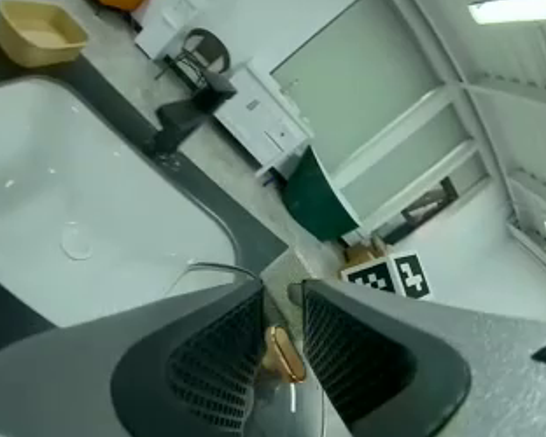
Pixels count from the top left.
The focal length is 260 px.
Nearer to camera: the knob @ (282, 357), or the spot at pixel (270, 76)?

The knob @ (282, 357) is the nearer one.

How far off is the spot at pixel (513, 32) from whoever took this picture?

Estimated at 1.47 m.

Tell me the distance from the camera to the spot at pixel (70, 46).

0.31 m.

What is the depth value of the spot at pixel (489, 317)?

Estimated at 0.07 m.

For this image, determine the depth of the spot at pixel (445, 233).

Around 3.98 m.

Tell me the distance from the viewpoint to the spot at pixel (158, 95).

Roughly 2.14 m.

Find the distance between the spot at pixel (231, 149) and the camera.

Around 2.83 m.

